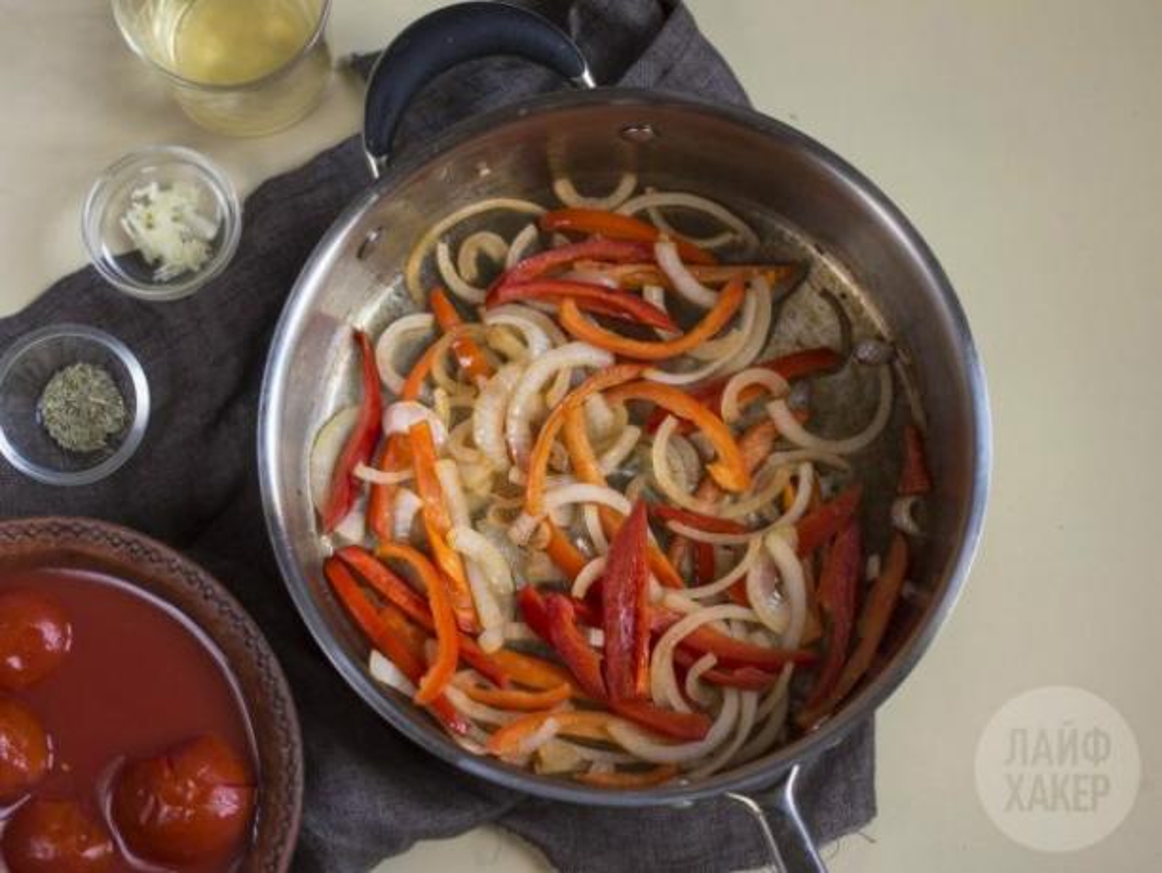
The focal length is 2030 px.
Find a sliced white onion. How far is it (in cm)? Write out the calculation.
Location: (447, 226)
Opposite edges: (405, 272), (526, 200)
Size in the image = √((526 - 405)² + (272 - 200)²) = 141 px
True size ≈ 5.7 cm
Distance from the camera = focal length · true size / size in the image = 2030 · 5.7 / 141 = 82.1 cm
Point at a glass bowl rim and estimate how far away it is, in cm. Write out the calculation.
Location: (207, 179)
Opposite edges: (93, 266), (228, 179)
Size in the image = √((228 - 93)² + (266 - 179)²) = 161 px
True size ≈ 6.5 cm
Distance from the camera = focal length · true size / size in the image = 2030 · 6.5 / 161 = 82.0 cm
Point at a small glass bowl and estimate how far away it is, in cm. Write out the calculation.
Location: (116, 205)
Opposite edges: (92, 259), (226, 177)
Size in the image = √((226 - 92)² + (259 - 177)²) = 157 px
True size ≈ 6.4 cm
Distance from the camera = focal length · true size / size in the image = 2030 · 6.4 / 157 = 82.8 cm
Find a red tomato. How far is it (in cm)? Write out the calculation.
Location: (185, 803)
Opposite edges: (116, 822), (253, 782)
Size in the image = √((253 - 116)² + (822 - 782)²) = 143 px
True size ≈ 5.2 cm
Distance from the camera = focal length · true size / size in the image = 2030 · 5.2 / 143 = 73.8 cm
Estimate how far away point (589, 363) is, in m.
0.81
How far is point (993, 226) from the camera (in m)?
0.85
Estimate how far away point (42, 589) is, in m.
0.77
